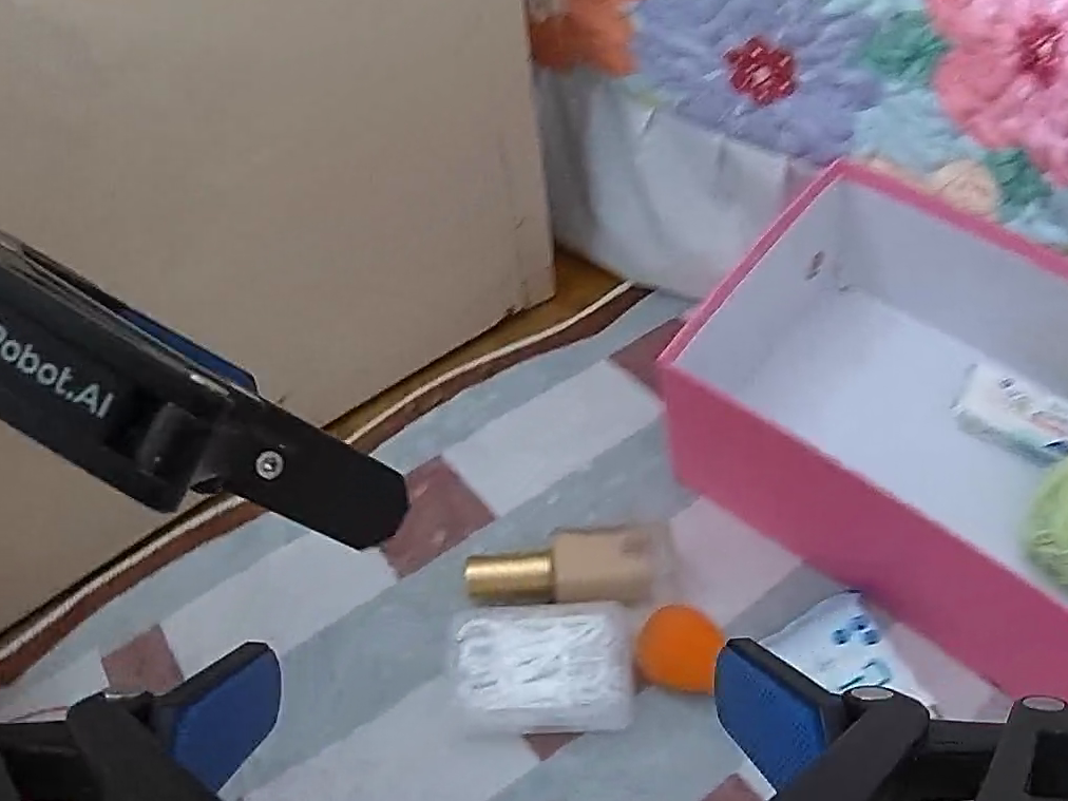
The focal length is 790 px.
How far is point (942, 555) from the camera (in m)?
0.301
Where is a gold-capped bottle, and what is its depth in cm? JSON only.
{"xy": [559, 568], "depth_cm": 39.4}
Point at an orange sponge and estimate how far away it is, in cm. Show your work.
Pixel: (678, 644)
Opposite edges: (668, 692), (689, 605)
Span in the image = sqrt((689 - 668)^2 + (692 - 605)^2) = 89 px
Physical span ≈ 4.2 cm
Distance = focal length * physical span / span in the image = 790 * 4.2 / 89 = 37.3 cm
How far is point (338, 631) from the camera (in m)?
0.414
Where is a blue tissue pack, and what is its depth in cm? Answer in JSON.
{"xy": [844, 652], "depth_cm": 35.0}
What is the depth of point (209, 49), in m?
0.321
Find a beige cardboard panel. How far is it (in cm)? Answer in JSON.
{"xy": [253, 167], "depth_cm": 37.5}
